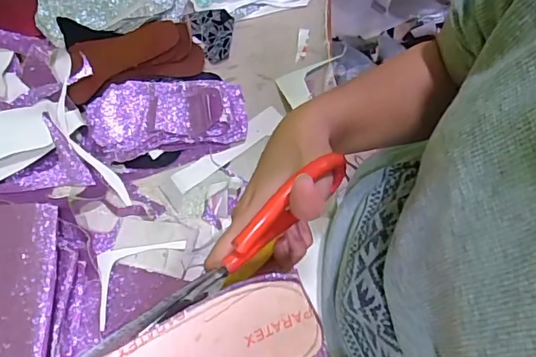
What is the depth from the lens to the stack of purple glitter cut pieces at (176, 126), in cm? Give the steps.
Edges: (87, 128), (244, 105)
Actual size parallel to the image plane ≈ 20.3 cm
Apparent size = sqrt((244 - 87)^2 + (128 - 105)^2) = 159 px
Focal length ≈ 490 px
Depth = focal length * actual size / apparent size = 490 * 20.3 / 159 = 62.6 cm
